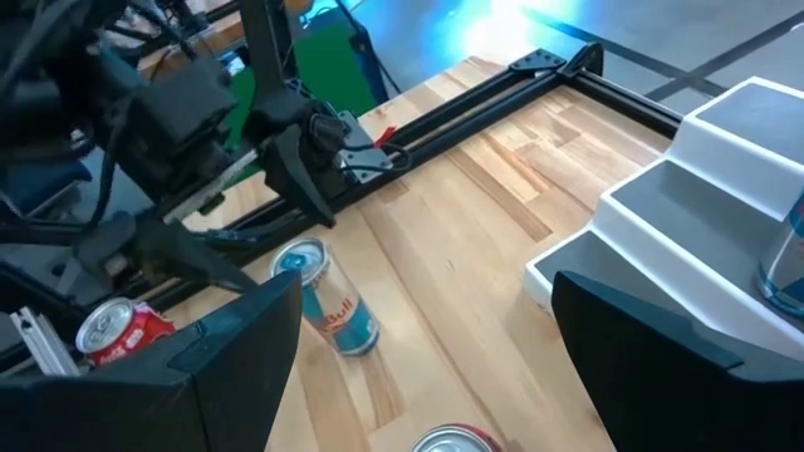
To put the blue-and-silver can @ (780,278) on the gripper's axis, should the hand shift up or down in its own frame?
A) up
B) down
B
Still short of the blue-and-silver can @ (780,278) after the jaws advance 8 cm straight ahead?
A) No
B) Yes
B
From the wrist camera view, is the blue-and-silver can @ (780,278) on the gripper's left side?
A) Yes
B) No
B
